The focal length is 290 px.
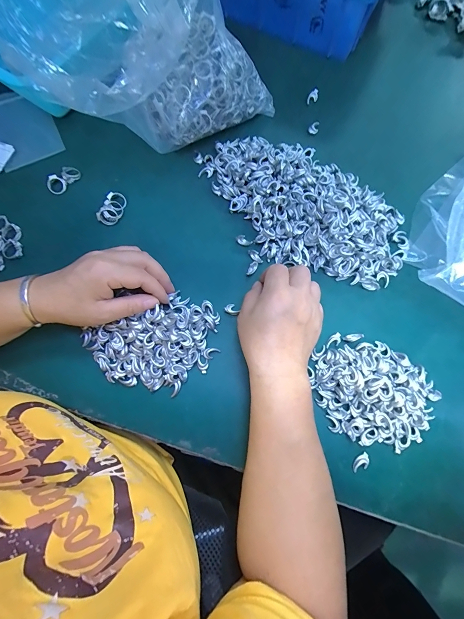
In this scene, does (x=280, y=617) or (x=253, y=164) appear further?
(x=253, y=164)

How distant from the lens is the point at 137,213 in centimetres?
38.4

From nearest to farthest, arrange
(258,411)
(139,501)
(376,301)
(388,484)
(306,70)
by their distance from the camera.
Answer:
(139,501)
(258,411)
(388,484)
(376,301)
(306,70)

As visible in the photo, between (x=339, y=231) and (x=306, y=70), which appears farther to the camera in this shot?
(x=306, y=70)

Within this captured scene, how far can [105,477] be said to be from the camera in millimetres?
231

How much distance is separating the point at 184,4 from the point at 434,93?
0.362 metres

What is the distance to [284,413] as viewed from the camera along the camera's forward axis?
0.247 m

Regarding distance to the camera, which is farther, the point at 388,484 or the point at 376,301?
the point at 376,301

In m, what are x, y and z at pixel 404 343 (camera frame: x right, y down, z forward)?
(0.194, 0.038, 0.327)

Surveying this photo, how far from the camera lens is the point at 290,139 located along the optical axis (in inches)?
15.21

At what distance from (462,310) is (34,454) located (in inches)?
17.58

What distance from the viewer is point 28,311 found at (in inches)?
11.51

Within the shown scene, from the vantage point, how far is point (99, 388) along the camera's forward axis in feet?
1.037

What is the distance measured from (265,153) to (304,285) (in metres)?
0.192

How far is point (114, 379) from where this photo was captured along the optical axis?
0.312 meters

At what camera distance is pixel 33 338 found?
328mm

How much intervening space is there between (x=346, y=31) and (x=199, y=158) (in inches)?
10.00

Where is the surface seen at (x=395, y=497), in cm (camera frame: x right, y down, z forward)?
(15.9, 18.4, 28.5)

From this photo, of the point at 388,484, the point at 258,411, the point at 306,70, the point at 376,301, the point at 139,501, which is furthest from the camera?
the point at 306,70

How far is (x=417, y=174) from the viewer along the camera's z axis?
0.377 metres

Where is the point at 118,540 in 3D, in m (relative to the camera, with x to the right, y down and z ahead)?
(-0.075, 0.153, 0.193)

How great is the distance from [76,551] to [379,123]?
0.544 m

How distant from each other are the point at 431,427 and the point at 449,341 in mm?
100
